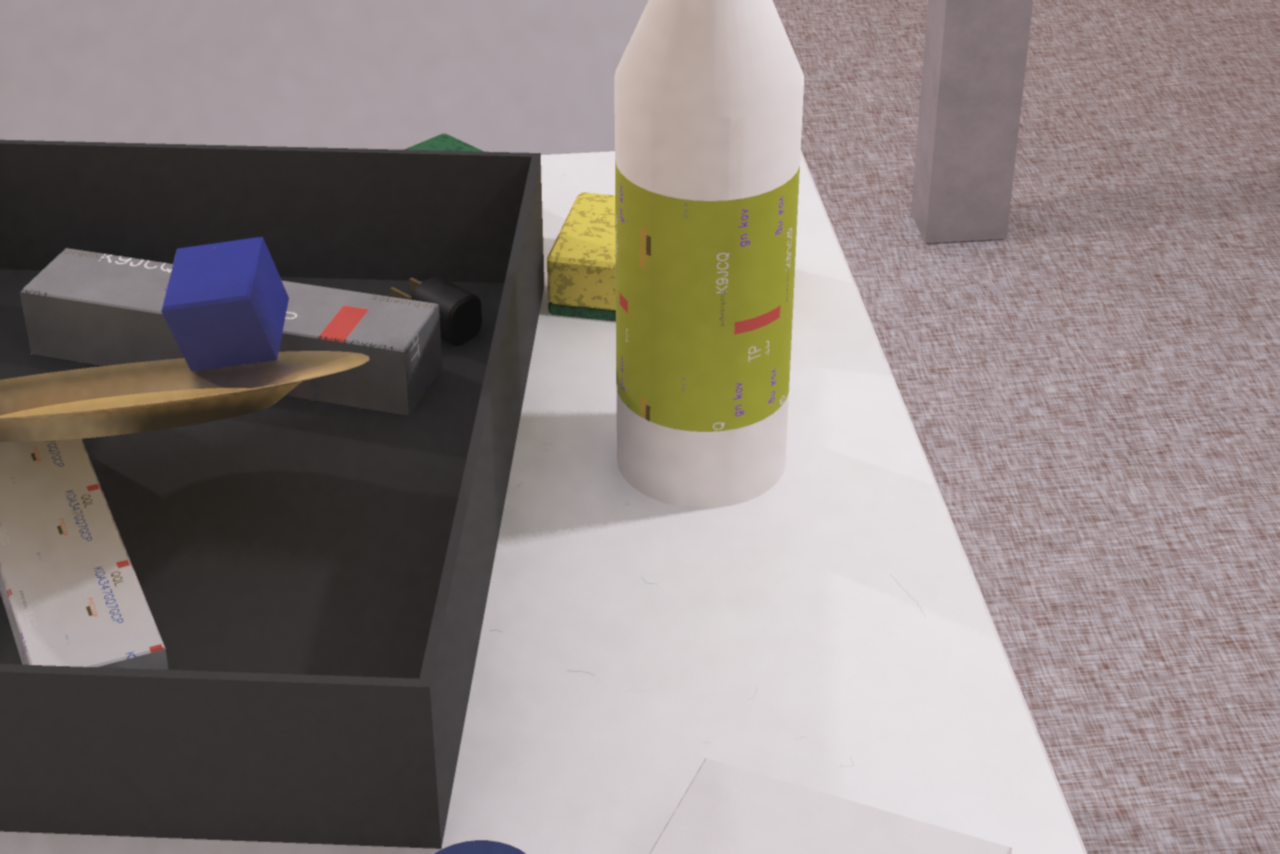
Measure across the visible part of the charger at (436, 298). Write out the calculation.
True span ≈ 4.0 cm
Edge pixels: (414, 279), (477, 332)
Span in pixels = √((477 − 414)² + (332 − 279)²) = 82 px
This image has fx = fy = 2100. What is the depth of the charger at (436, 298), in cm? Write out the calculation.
Distance from the camera = focal length × true span ÷ span in pixels = 2100 × 4.0 ÷ 82 = 102.4 cm
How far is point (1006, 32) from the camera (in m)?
2.422
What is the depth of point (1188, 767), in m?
1.798
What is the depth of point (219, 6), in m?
1.387
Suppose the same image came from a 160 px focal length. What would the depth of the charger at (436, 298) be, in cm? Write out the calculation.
Distance from the camera = focal length × true span ÷ span in pixels = 160 × 4.0 ÷ 82 = 7.8 cm
